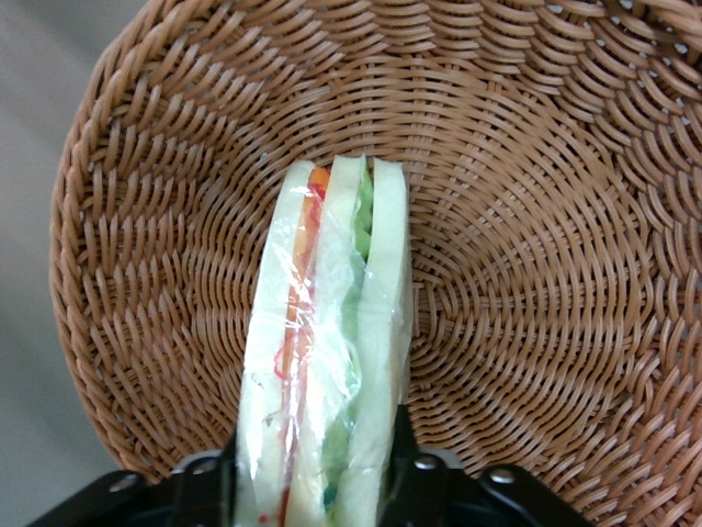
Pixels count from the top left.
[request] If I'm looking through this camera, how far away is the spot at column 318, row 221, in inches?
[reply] 5.7
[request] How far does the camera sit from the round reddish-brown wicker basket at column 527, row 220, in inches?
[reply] 7.3
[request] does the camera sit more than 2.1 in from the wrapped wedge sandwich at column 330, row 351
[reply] yes
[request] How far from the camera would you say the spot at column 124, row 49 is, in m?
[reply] 0.154
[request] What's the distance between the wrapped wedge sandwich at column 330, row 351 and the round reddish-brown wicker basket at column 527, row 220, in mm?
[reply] 113
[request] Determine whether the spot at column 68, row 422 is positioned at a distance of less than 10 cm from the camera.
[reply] no
